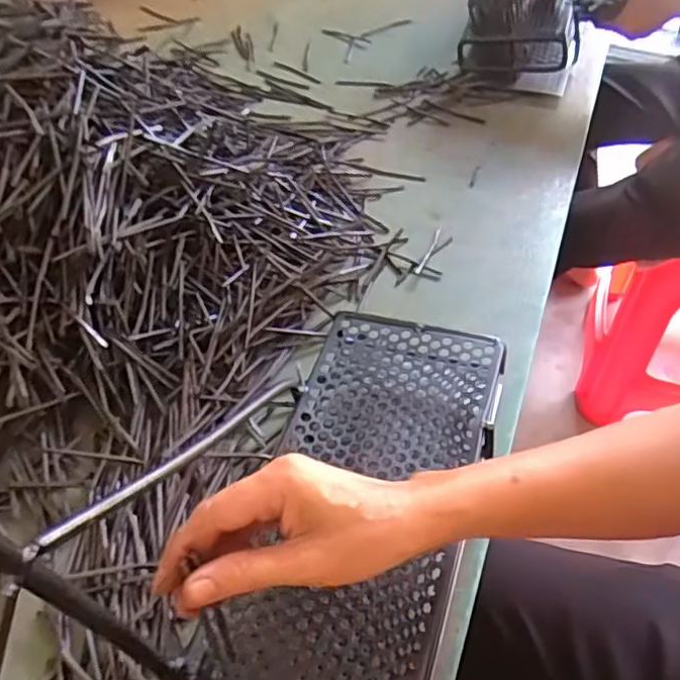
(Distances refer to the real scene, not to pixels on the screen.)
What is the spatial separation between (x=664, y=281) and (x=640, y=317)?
83 mm

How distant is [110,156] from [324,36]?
0.60 m

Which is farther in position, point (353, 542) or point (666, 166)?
point (666, 166)

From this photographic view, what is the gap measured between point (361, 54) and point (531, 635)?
89.8 centimetres

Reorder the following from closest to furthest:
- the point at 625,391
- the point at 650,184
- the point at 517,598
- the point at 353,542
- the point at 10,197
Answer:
1. the point at 353,542
2. the point at 517,598
3. the point at 10,197
4. the point at 650,184
5. the point at 625,391

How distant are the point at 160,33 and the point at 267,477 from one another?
0.99 m

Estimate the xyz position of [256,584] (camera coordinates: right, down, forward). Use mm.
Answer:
(-38, 119, 305)

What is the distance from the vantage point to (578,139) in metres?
0.87

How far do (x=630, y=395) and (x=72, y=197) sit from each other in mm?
969

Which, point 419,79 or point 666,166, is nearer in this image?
point 666,166

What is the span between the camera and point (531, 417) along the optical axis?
1234mm

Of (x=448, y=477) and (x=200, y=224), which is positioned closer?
(x=448, y=477)

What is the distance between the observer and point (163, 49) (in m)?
1.07

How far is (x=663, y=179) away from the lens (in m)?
0.83

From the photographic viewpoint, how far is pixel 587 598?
443 mm

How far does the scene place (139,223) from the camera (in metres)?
0.59

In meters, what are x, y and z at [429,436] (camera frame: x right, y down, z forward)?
(0.069, 0.072, 0.451)

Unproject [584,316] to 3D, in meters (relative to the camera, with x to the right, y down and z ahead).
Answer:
(0.596, -0.054, 1.441)

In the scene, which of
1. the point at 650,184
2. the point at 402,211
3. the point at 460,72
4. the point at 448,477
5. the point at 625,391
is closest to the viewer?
the point at 448,477

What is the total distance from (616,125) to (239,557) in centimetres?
113.4

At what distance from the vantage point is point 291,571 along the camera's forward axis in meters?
0.30

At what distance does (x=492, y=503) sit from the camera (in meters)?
0.32

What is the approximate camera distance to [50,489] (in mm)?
549
